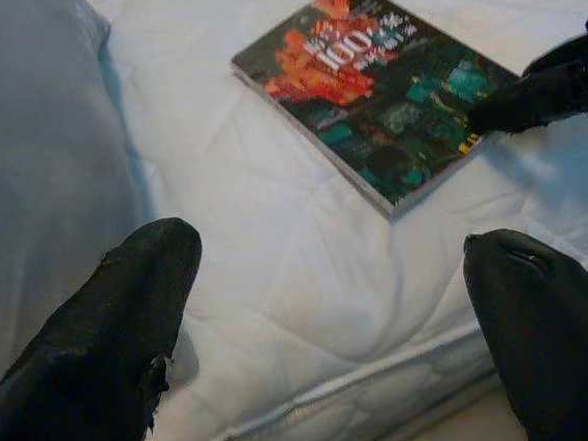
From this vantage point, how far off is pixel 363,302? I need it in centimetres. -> 28.1
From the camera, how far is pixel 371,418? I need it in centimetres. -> 36.8
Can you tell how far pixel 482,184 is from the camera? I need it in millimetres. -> 297
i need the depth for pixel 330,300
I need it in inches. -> 11.0
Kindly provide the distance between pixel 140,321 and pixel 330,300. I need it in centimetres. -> 21.7
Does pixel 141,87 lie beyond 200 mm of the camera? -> yes
